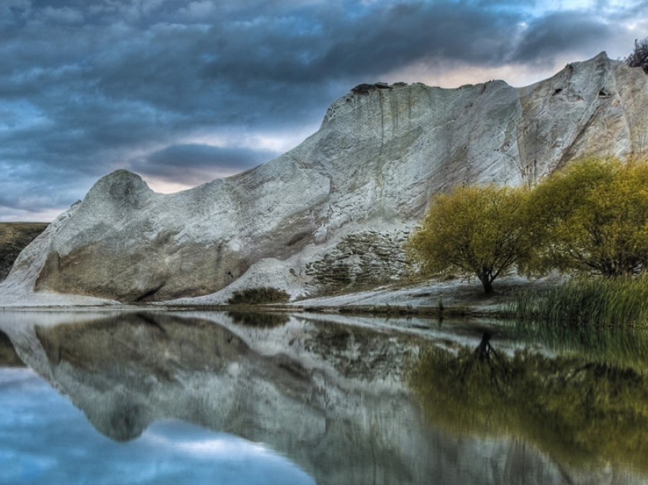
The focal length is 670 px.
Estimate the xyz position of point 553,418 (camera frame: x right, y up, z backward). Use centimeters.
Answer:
(220, -176, -696)

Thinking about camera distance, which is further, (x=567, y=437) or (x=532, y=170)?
(x=532, y=170)

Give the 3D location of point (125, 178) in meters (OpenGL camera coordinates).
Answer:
(-13.23, 4.28, -43.15)

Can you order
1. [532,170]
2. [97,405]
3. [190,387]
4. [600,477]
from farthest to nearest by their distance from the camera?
[532,170] → [190,387] → [97,405] → [600,477]

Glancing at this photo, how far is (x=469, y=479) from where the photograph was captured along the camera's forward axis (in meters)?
4.72

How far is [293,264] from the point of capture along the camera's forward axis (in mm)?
41715

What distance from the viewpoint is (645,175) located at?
2759 centimetres

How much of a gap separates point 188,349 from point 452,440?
8636 millimetres

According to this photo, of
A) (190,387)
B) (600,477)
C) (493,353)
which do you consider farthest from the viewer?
(493,353)

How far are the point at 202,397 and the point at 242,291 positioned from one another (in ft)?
106

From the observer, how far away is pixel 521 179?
1551 inches

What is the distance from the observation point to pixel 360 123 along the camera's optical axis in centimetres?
4578

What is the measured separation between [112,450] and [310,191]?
38.8m

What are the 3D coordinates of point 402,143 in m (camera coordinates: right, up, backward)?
(4.64, 6.16, -44.87)

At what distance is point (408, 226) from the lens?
41.7 m

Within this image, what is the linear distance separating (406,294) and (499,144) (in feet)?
38.5

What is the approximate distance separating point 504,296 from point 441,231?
12.9 feet

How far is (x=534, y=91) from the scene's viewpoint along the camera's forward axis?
42.1 meters

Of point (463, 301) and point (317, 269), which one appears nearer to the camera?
point (463, 301)

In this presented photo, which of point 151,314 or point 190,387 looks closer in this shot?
point 190,387

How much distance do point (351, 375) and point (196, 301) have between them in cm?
3128

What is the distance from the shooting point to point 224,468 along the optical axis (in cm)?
484

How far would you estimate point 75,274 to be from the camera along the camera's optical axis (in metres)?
40.9
